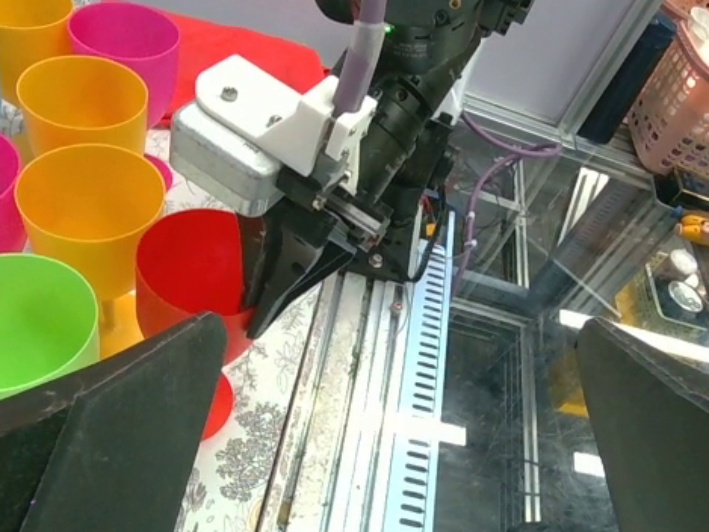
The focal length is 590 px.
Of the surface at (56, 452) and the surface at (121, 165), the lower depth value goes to the surface at (56, 452).
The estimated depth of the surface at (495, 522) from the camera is 46.9 cm.
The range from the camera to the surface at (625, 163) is 86.3 cm.
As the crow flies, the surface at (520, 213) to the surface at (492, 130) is 17.1 cm.
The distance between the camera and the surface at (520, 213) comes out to 72.8 cm.
